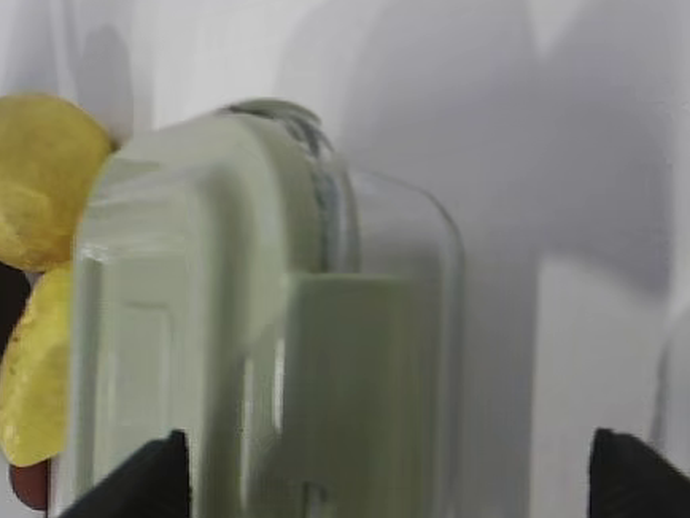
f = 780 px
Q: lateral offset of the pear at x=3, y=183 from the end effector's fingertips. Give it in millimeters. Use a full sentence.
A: To line the gripper up with the pear at x=3, y=183, it needs to move 147 mm left.
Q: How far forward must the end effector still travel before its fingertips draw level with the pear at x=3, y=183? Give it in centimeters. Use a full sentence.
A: Counting only the direction the gripper points, the pear at x=3, y=183 is ahead of the jaw tips by 21.2 cm.
